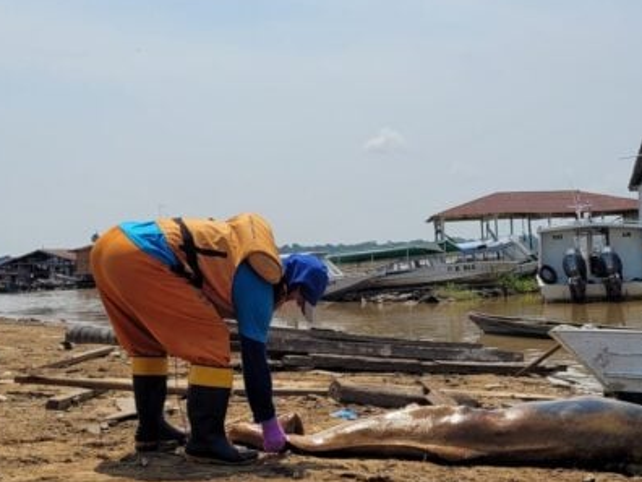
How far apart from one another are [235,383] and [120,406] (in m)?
2.57

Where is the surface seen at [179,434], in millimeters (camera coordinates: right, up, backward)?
(-907, -1230, -6386)

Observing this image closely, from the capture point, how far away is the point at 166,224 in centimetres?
593

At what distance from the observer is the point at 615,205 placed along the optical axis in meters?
51.3

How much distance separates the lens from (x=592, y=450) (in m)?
6.44

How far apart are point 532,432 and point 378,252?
5253 cm

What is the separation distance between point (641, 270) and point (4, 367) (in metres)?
23.7

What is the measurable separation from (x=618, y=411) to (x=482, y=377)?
510 centimetres

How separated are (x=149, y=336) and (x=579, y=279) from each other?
24.9 metres

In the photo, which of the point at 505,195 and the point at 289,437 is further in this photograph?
the point at 505,195

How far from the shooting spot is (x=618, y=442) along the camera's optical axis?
6461 mm

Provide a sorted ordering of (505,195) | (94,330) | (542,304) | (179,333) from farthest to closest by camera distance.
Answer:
(505,195)
(542,304)
(94,330)
(179,333)

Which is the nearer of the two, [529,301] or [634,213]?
[529,301]

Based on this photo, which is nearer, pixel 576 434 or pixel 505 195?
pixel 576 434

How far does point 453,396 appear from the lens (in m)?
8.74

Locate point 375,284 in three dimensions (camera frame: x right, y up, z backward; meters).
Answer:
(2.06, -1.67, -38.29)

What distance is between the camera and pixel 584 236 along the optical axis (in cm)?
3118

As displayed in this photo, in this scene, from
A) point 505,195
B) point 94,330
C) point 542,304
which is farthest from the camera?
point 505,195

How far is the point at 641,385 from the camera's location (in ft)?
27.9

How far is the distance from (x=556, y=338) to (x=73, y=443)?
14.2 ft

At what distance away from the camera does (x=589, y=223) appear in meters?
30.6

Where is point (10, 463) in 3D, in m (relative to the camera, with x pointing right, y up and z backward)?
(-1.81, -1.29, -5.81)

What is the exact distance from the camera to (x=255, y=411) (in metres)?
6.14
